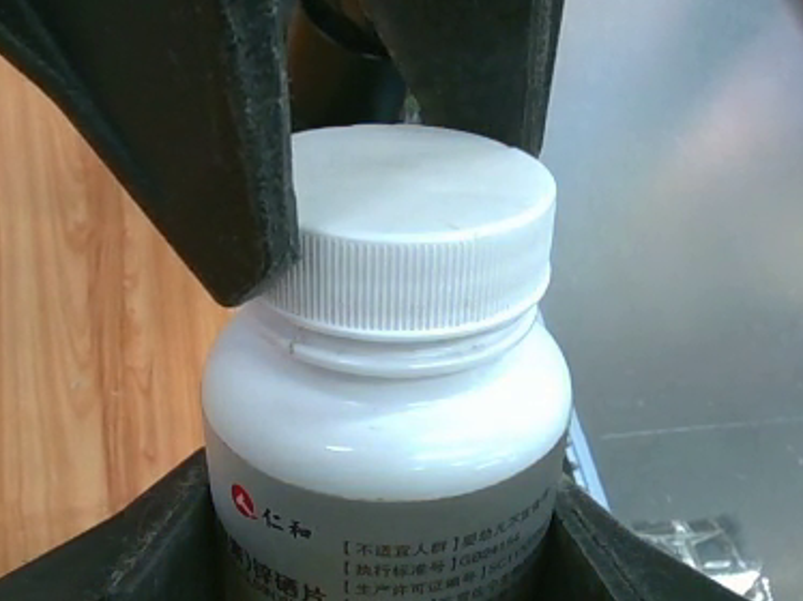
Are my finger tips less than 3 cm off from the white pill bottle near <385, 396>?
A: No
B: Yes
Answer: A
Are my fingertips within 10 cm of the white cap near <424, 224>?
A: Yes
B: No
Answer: A
